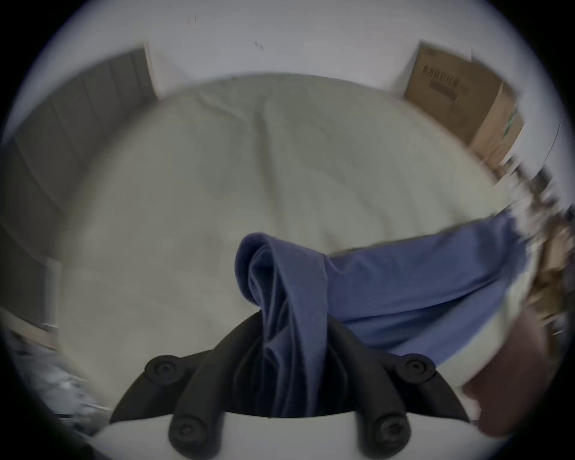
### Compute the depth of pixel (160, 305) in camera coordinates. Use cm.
Close to 13.5 cm.

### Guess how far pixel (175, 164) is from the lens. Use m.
It's about 0.226 m away.

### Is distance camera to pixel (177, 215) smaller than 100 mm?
no

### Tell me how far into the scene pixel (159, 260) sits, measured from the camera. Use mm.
Around 157 mm.

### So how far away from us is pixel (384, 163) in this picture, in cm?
The camera is 21.9 cm from pixel (384, 163).

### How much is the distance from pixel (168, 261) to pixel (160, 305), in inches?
I get 1.9 in.

